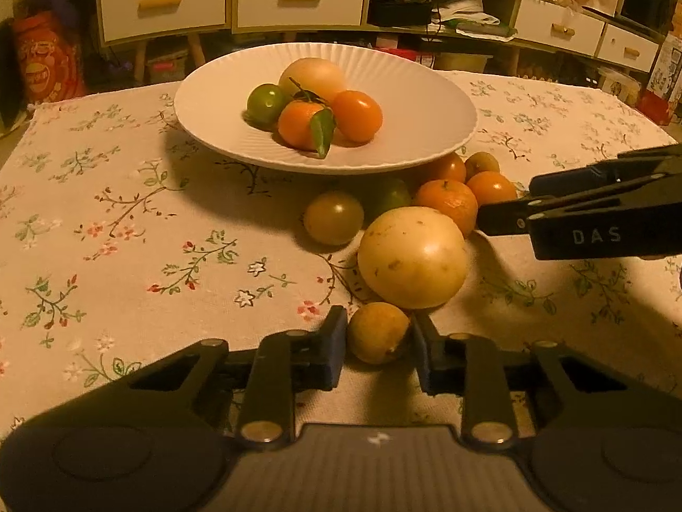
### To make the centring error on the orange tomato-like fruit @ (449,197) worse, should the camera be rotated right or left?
left

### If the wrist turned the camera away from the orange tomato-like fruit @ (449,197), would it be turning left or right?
left

